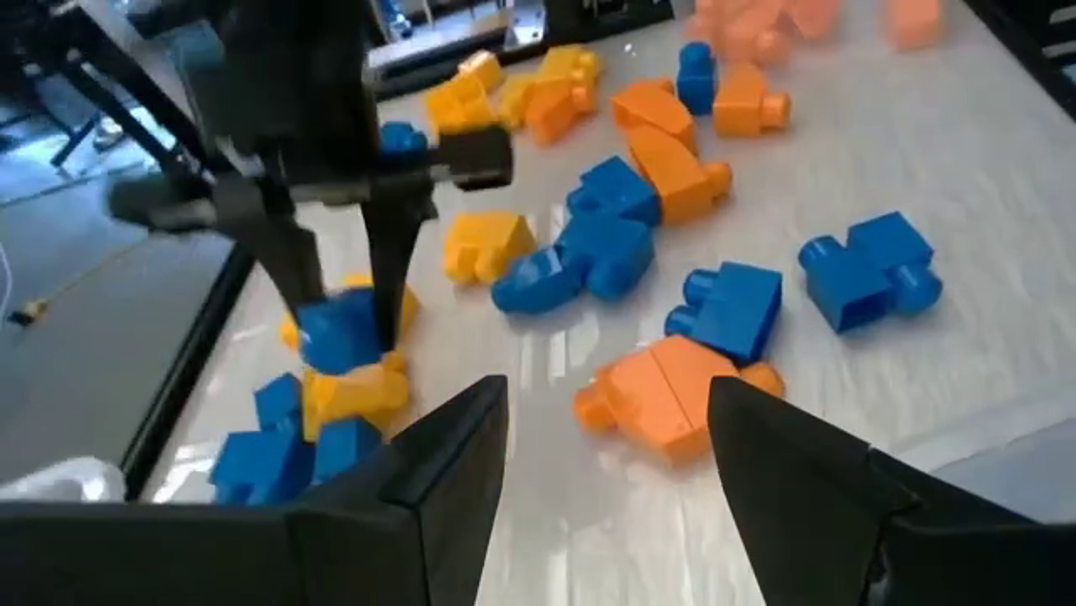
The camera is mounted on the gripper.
> Would nudging the orange block located at (752, 110) leftward in the camera's view give it more room from the yellow block located at (491, 238)?
No.
> If the image is covered over from the top downward, is the orange block located at (752, 110) hidden before the yellow block located at (491, 238)?
Yes.
> Between the yellow block located at (491, 238) and the orange block located at (752, 110), which would max() with key set to pixel x return, the orange block located at (752, 110) or the yellow block located at (491, 238)?
The orange block.
